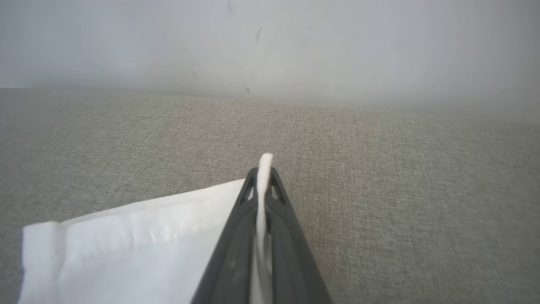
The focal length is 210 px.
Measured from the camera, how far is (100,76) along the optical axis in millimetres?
344

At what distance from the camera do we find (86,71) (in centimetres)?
33.9

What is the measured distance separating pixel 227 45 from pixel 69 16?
0.217 meters

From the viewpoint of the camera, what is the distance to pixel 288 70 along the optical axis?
293 millimetres

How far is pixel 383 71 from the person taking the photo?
273 mm

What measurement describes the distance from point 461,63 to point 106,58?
0.496 m

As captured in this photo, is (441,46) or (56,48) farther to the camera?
(56,48)

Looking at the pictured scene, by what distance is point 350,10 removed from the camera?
0.221 metres

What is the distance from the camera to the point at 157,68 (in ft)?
1.046

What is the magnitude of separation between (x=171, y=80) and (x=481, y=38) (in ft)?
1.356

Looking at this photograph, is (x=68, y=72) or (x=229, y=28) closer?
(x=229, y=28)

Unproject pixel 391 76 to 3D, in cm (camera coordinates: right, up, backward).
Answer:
(16.6, 10.1, -27.6)

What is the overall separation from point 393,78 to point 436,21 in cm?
7.7

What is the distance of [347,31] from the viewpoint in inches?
9.42

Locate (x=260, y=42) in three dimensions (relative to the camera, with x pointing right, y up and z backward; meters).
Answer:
(-0.010, 0.140, -0.266)

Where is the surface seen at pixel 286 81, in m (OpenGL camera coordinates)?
(0.026, 0.104, -0.309)

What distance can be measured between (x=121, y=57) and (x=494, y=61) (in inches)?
19.79

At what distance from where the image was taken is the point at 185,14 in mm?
249

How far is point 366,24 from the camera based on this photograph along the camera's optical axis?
0.230 metres

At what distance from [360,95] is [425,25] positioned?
0.111 metres

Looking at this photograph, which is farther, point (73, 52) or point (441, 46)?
point (73, 52)
